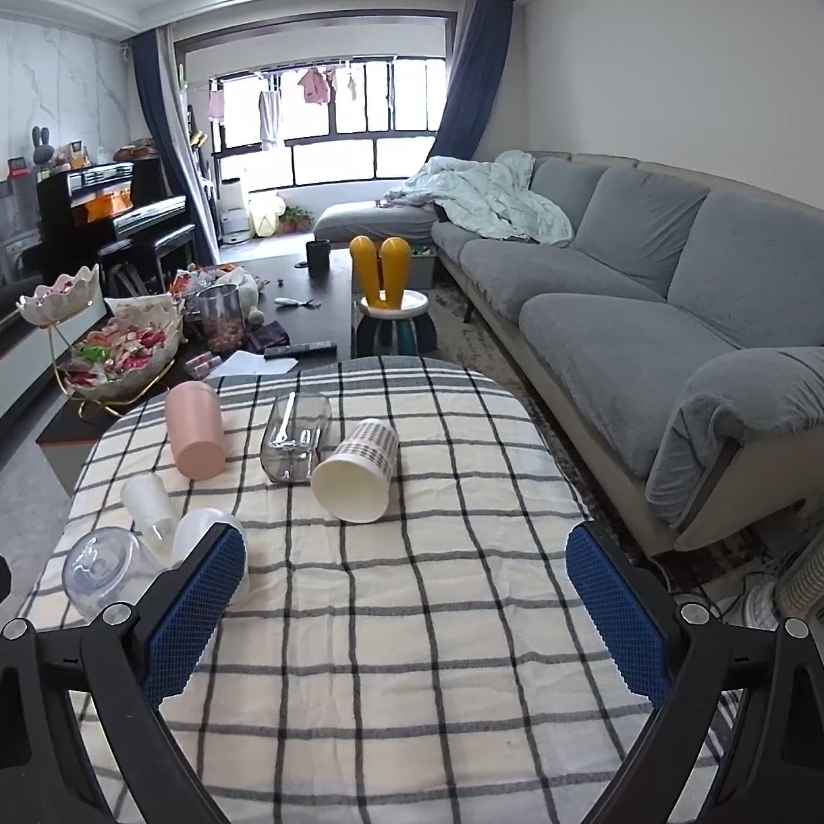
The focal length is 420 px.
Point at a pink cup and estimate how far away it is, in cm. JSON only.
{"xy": [194, 414], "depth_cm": 42.5}
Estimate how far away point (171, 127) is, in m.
2.37
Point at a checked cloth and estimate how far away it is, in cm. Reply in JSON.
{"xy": [419, 664], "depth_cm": 26.5}
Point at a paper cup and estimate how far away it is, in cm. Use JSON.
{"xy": [351, 484], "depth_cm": 36.2}
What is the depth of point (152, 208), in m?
2.18
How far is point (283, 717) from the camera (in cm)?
22.6
